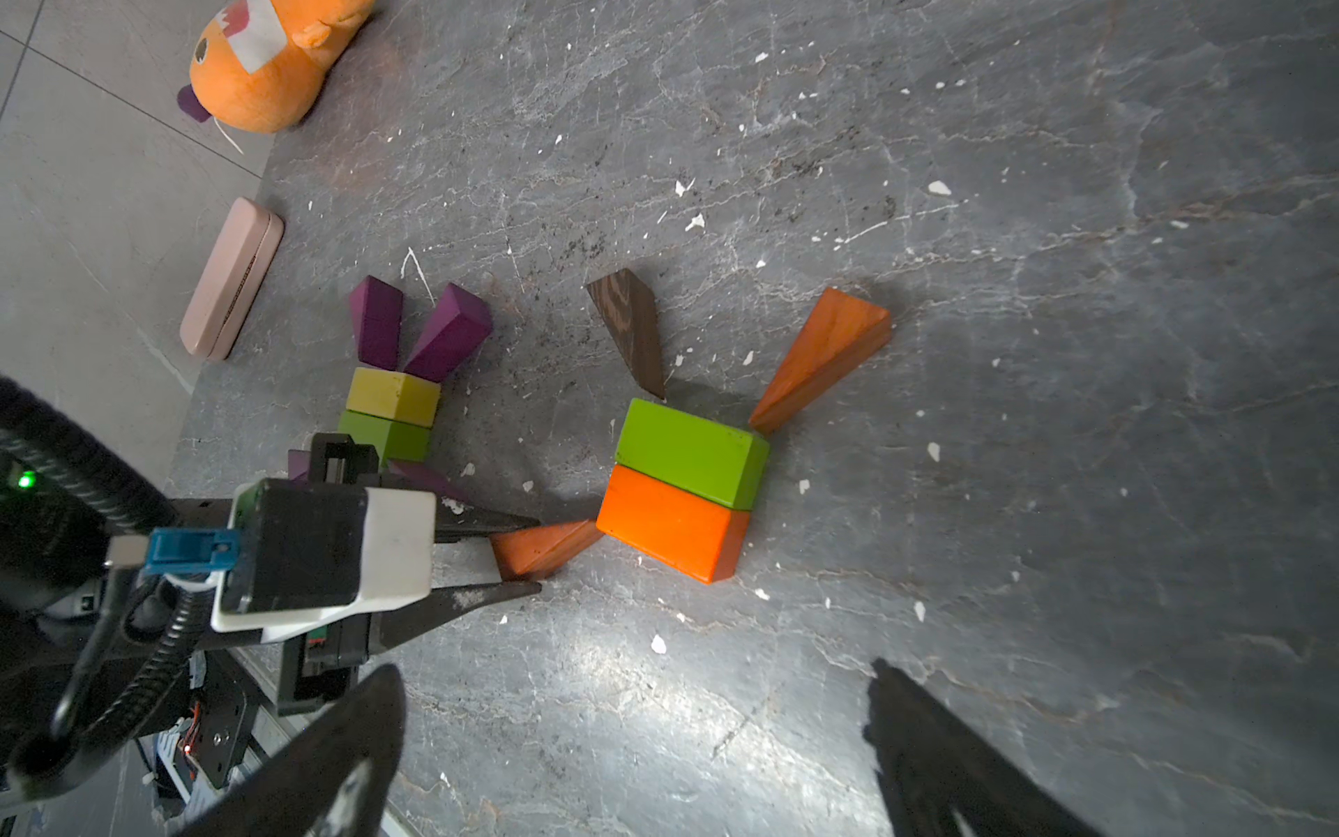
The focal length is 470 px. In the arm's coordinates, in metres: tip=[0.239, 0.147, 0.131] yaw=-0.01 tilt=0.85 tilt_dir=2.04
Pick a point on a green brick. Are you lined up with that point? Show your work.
Green brick: at (708, 457)
Where the gripper would land, going straight down: (780, 619)
Gap right in the image ≈ -0.019 m
Gap up in the image ≈ 0.061 m
Image right, in the arm's axes = (cos(yaw), sin(yaw)) = (cos(-0.01), sin(-0.01)) = (1.000, -0.010)
Image up, in the arm's axes = (-sin(yaw), cos(yaw)) = (0.010, 1.000)
Move = gap right × image right + gap up × image up = -0.019 × (1.000, -0.010) + 0.061 × (0.010, 1.000) = (-0.018, 0.061) m
Target = tip + move = (0.239, 0.147) + (-0.018, 0.061) = (0.221, 0.208) m
Distance to move = √((-0.018)² + 0.061²) = 0.064 m
Lined up (within 0.02 m)? 0.064 ≥ 0.02, so no
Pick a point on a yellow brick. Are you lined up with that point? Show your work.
Yellow brick: at (397, 396)
Where the gripper would land, going straight down: (780, 619)
Gap right in the image ≈ -0.228 m
Gap up in the image ≈ 0.116 m
Image right, in the arm's axes = (cos(yaw), sin(yaw)) = (cos(-0.01), sin(-0.01)) = (1.000, -0.010)
Image up, in the arm's axes = (-sin(yaw), cos(yaw)) = (0.010, 1.000)
Move = gap right × image right + gap up × image up = -0.228 × (1.000, -0.010) + 0.116 × (0.010, 1.000) = (-0.227, 0.118) m
Target = tip + move = (0.239, 0.147) + (-0.227, 0.118) = (0.012, 0.265) m
Distance to move = √((-0.227)² + 0.118²) = 0.256 m
Lined up (within 0.02 m)? 0.256 ≥ 0.02, so no
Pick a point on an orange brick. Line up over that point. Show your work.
Orange brick: at (671, 524)
Where the gripper would land, going straight down: (780, 619)
Gap right in the image ≈ -0.036 m
Gap up in the image ≈ 0.036 m
Image right, in the arm's axes = (cos(yaw), sin(yaw)) = (cos(-0.01), sin(-0.01)) = (1.000, -0.010)
Image up, in the arm's axes = (-sin(yaw), cos(yaw)) = (0.010, 1.000)
Move = gap right × image right + gap up × image up = -0.036 × (1.000, -0.010) + 0.036 × (0.010, 1.000) = (-0.036, 0.036) m
Target = tip + move = (0.239, 0.147) + (-0.036, 0.036) = (0.203, 0.183) m
Distance to move = √((-0.036)² + 0.036²) = 0.051 m
Lined up before the move (within 0.02 m)? 0.051 ≥ 0.02, so no
